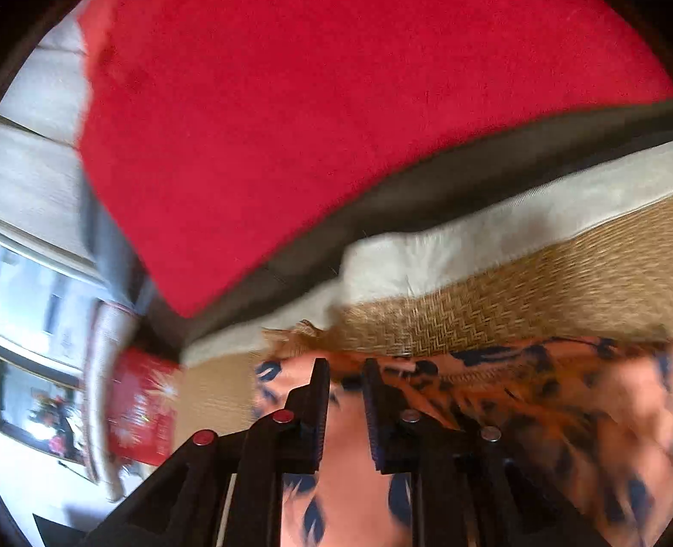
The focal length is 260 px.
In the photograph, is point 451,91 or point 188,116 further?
point 188,116

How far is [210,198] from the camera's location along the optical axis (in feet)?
1.011

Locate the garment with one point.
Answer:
[530, 401]

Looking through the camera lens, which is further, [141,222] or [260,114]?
[141,222]

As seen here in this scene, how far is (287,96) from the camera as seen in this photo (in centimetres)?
20.9

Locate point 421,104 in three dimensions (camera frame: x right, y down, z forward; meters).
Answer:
(0.070, -0.146, 0.182)

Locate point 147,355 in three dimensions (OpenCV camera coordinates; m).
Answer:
(-0.525, 0.212, 0.562)

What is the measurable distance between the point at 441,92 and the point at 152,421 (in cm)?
87.3

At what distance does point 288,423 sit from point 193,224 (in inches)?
13.86

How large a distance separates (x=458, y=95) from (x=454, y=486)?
24.7 cm

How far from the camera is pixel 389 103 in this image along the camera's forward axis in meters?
0.190

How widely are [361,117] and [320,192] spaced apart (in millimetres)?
89

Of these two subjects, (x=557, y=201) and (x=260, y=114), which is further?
(x=260, y=114)

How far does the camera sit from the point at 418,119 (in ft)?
0.626

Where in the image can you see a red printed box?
[140,409]

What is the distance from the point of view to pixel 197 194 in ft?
1.017

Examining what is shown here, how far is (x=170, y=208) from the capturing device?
33.9 cm

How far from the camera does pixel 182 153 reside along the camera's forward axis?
0.911 feet

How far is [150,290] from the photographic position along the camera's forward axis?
52.8cm
